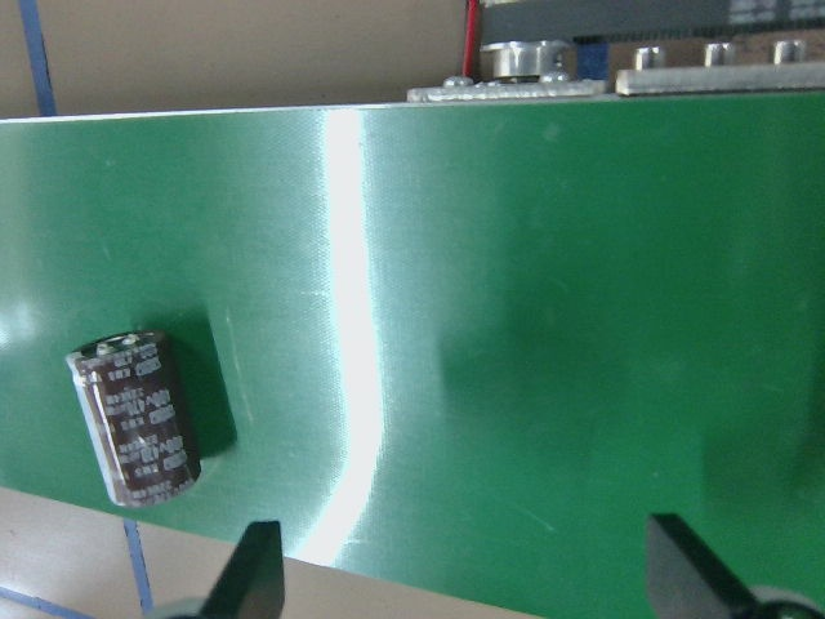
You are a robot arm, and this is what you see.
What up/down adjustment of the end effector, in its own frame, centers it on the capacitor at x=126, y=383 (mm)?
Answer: 33 mm up
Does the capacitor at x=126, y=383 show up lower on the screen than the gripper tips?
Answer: no
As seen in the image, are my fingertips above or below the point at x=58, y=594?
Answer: above
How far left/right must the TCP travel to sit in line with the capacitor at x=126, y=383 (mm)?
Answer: 104 mm left
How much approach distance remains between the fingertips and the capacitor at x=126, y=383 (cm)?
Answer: 3.3 cm
